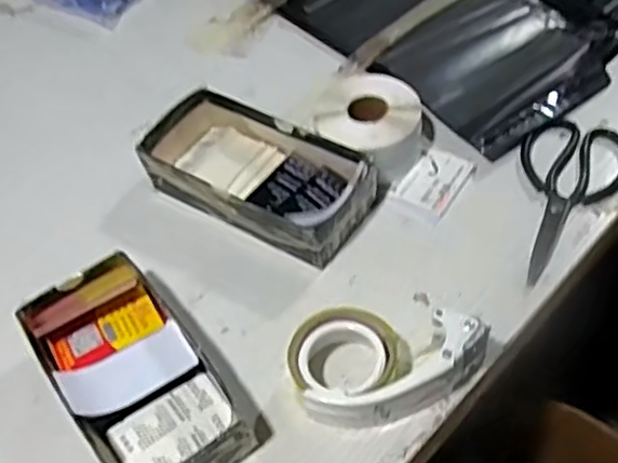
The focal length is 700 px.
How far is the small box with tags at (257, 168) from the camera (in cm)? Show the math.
Edges: (155, 124), (361, 223)
Actual span ≈ 23.1 cm
Span in the image = √((361 - 155)² + (223 - 124)²) = 229 px
Depth = focal length · actual span / span in the image = 700 · 23.1 / 229 = 70.6 cm
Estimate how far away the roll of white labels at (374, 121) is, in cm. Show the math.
Edges: (326, 89), (419, 157)
Actual span ≈ 11.9 cm
Span in the image = √((419 - 326)² + (157 - 89)²) = 115 px
Depth = focal length · actual span / span in the image = 700 · 11.9 / 115 = 72.4 cm
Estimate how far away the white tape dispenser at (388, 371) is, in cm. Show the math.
Edges: (287, 367), (488, 341)
Actual span ≈ 16.7 cm
Span in the image = √((488 - 287)² + (367 - 341)²) = 203 px
Depth = focal length · actual span / span in the image = 700 · 16.7 / 203 = 57.6 cm
